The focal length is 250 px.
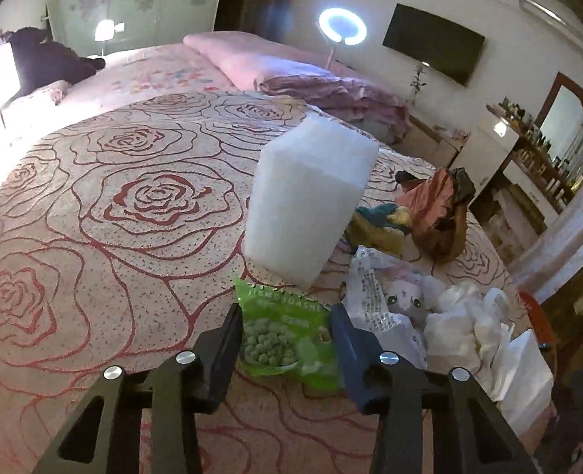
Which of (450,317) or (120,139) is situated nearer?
(450,317)

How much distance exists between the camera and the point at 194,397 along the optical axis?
58mm

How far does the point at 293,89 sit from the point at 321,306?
2.476ft

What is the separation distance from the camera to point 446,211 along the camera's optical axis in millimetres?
175

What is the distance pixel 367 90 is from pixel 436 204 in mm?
876

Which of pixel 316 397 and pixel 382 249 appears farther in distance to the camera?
pixel 382 249

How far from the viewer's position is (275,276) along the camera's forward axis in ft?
0.484

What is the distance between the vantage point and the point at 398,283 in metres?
0.141

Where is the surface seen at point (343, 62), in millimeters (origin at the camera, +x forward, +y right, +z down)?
(2271, 592, -1962)

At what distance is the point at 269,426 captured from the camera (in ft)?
0.301

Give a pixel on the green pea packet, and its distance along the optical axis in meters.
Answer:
[286,337], 0.108 meters

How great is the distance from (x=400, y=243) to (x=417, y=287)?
0.033 metres

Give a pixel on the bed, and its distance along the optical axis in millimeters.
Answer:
(83, 232), 125 millimeters

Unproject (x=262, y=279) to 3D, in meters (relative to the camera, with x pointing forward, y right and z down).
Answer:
(0.144, -0.017, 0.024)

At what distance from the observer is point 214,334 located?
8.9 centimetres

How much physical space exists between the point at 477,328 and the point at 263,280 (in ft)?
0.415

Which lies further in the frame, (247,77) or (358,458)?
(247,77)

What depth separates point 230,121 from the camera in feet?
0.928

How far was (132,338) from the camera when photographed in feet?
0.325
